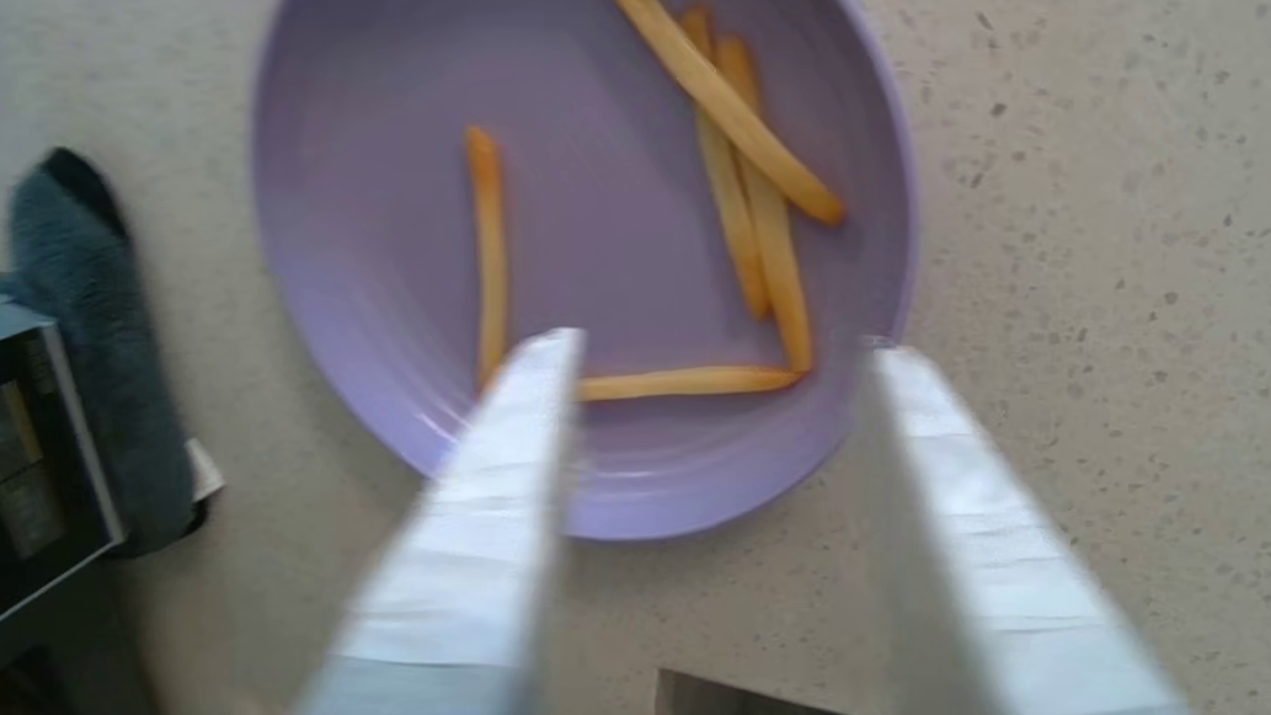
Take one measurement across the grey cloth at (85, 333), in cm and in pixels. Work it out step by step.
True size ≈ 15.5 cm
Edge pixels: (22, 182), (173, 540)
Apparent size = √((173 - 22)² + (540 - 182)²) = 389 px
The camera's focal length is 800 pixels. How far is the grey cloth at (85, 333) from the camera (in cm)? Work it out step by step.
Depth = focal length · true size / apparent size = 800 · 15.5 / 389 = 31.9 cm
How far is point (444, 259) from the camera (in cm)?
26.4
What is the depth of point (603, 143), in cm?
23.2
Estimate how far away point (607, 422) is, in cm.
27.4
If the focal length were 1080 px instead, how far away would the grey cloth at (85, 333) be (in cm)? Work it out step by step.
Depth = focal length · true size / apparent size = 1080 · 15.5 / 389 = 43.0 cm
